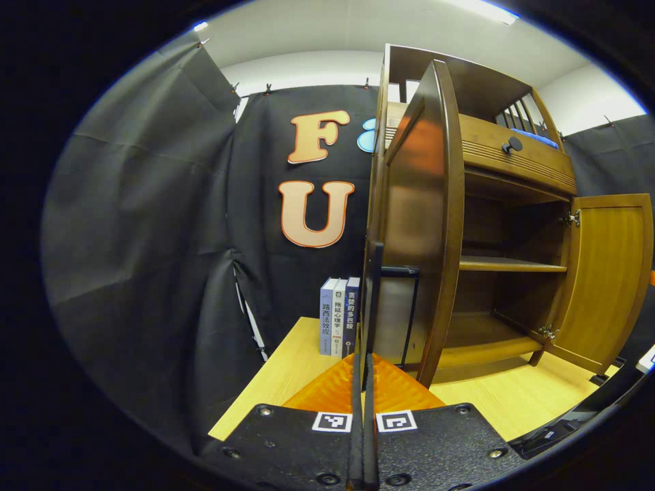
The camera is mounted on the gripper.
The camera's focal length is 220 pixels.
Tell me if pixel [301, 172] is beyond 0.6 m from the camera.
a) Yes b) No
a
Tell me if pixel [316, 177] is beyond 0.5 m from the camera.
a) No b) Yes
b
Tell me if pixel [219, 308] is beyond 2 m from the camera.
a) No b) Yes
a
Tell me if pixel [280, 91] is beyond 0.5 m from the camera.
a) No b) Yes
b
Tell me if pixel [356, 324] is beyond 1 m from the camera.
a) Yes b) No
b
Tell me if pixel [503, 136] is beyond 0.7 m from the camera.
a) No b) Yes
a
